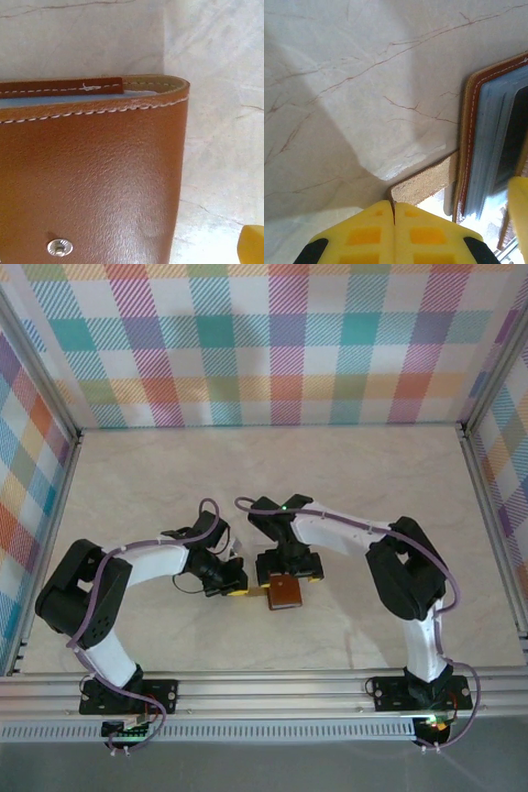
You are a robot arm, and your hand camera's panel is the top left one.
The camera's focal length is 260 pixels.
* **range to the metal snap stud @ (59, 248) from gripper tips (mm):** 19
